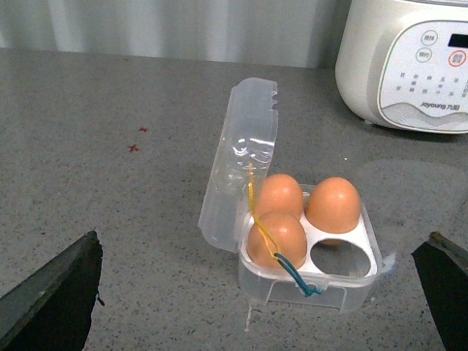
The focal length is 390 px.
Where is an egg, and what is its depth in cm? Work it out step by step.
Position in the image: (333, 207)
Opposite edges: (327, 232), (342, 179)
Apparent size = sqrt((342 - 327)**2 + (232 - 179)**2) = 55 px
Real size ~ 4.4 cm
Distance = focal length * real size / apparent size = 390 * 4.4 / 55 = 31.2 cm
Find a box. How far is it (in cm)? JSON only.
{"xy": [238, 153], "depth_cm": 22.2}
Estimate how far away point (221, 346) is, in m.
0.246
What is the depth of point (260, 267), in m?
0.263
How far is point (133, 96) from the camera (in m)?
0.576
